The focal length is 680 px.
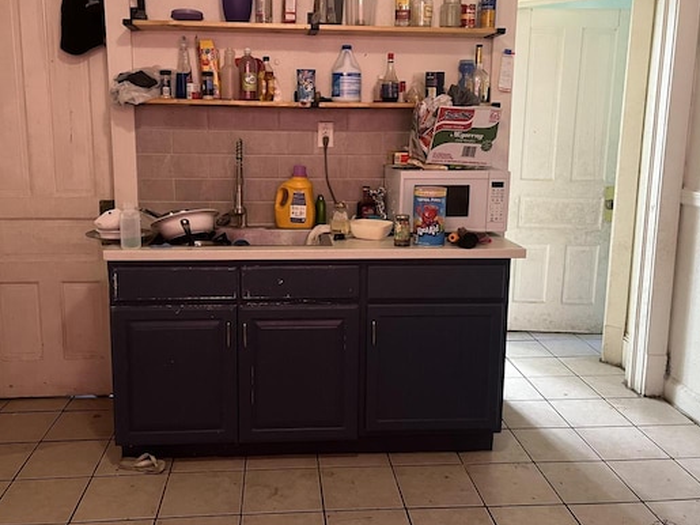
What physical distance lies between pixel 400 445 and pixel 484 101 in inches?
61.4

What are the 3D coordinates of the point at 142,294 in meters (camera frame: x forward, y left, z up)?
(2.52, 0.78, -0.12)

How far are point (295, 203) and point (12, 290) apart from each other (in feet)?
4.73

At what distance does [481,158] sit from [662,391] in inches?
62.0

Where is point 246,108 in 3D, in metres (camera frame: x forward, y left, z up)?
(3.04, 0.47, 0.70)

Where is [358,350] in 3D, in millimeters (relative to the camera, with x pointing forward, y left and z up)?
(2656, -31, -343)

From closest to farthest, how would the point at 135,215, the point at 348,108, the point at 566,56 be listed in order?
the point at 135,215 → the point at 348,108 → the point at 566,56

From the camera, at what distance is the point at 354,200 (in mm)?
3162

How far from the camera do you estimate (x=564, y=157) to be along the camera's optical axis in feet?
13.6

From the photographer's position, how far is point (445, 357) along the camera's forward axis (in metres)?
2.70

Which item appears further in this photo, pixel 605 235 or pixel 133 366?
pixel 605 235

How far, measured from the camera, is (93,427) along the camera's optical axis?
2989 millimetres

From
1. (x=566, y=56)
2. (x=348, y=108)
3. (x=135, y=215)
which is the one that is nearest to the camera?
(x=135, y=215)

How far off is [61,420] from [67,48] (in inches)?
66.0

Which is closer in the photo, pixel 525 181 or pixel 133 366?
pixel 133 366

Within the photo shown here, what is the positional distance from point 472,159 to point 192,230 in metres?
1.21

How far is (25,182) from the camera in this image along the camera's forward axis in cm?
311

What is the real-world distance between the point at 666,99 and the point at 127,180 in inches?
100

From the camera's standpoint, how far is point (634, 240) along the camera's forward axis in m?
3.65

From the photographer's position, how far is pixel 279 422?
2678mm

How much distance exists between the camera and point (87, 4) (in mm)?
2935

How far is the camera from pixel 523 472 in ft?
8.83

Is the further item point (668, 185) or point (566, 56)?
point (566, 56)
